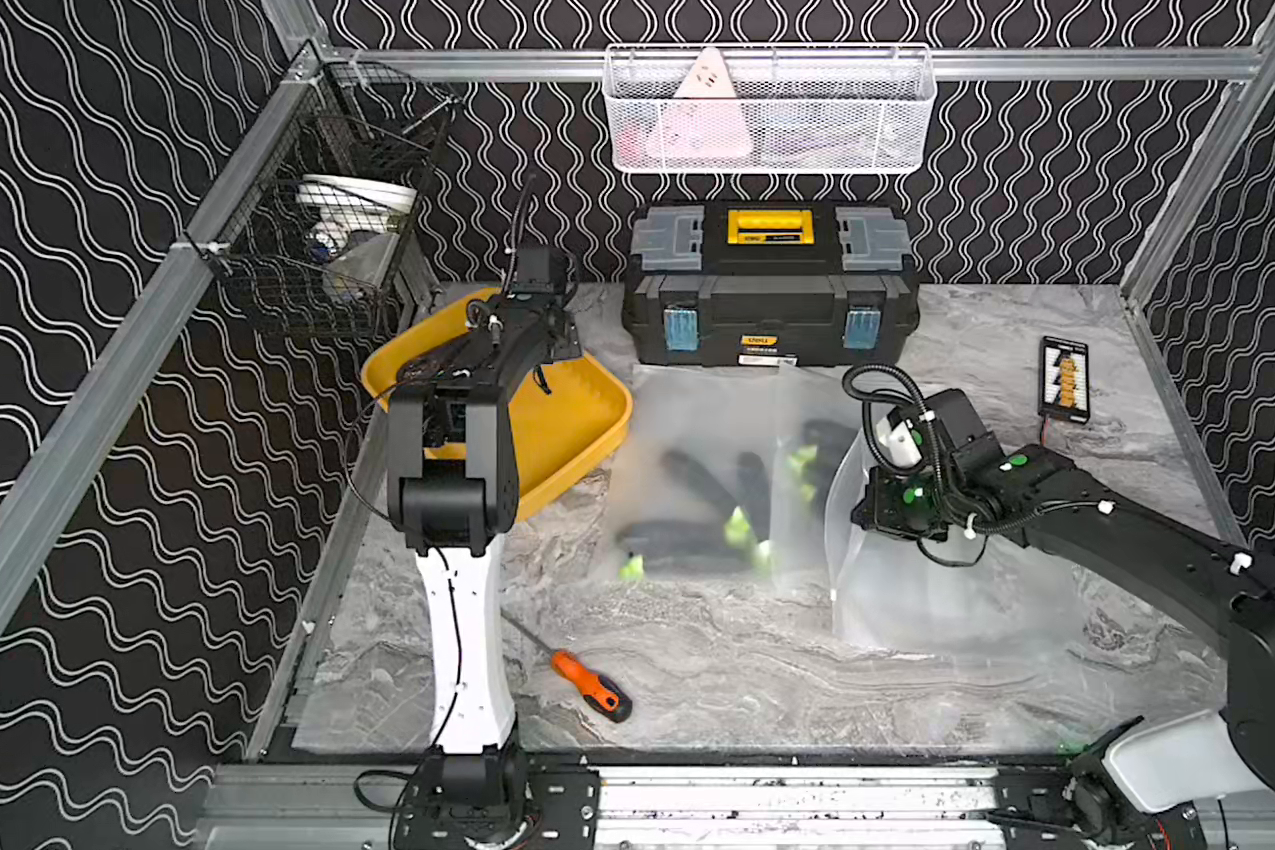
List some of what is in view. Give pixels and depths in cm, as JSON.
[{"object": "clear zip-top bag", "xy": [689, 499], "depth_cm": 97.5}, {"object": "black phone with orange screen", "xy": [1062, 363], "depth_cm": 111.1}, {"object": "orange handled screwdriver", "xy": [598, 691], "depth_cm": 80.8}, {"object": "black yellow toolbox", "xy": [745, 287], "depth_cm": 99.9}, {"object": "white tape roll in basket", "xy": [339, 204], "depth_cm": 80.7}, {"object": "black wire corner basket", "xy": [320, 211], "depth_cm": 90.4}]
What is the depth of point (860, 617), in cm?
84.2
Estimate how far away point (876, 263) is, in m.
1.02
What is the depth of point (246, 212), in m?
0.76
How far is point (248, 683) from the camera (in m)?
0.83
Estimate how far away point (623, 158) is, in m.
0.93
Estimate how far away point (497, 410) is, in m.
0.61
